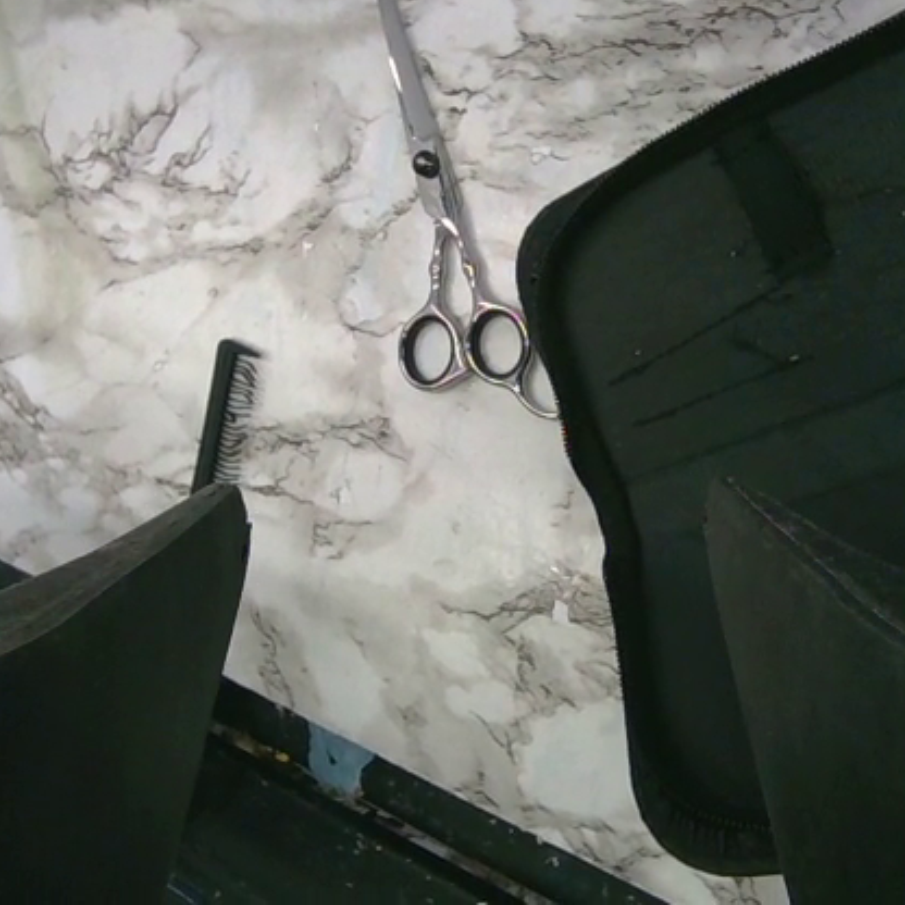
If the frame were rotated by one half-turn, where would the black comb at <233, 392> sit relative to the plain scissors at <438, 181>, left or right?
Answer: right
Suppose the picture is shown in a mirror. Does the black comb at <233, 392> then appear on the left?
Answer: no
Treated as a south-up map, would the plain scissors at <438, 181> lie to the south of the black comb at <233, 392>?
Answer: yes
